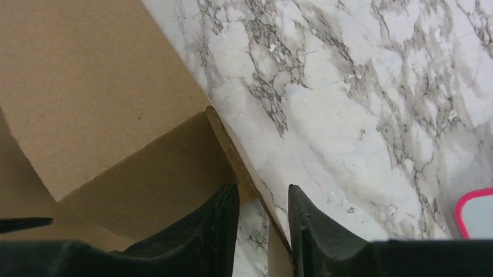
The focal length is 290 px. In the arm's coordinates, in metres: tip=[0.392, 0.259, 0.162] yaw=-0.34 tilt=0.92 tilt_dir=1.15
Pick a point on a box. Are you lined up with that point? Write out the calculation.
Box: pixel (127, 150)
Where the gripper would land, going straight down: (254, 178)
Offset right in the picture ~ -0.047 m
Offset up in the picture ~ 0.017 m
Picture right, in the arm's axes = (cos(yaw), sin(yaw)) = (cos(-0.34), sin(-0.34)) = (0.943, -0.333)
Picture up, in the arm's axes = (-sin(yaw), cos(yaw)) = (0.333, 0.943)
Move = offset right * picture right + offset up * picture up = -0.047 * (0.943, -0.333) + 0.017 * (0.333, 0.943) = (-0.039, 0.032) m
Goal = tip + move = (0.392, 0.259) + (-0.039, 0.032) = (0.353, 0.291) m
Distance to move = sqrt((-0.039)**2 + 0.032**2) = 0.050 m
Lined up (within 0.02 m)? 0.050 >= 0.02, so no
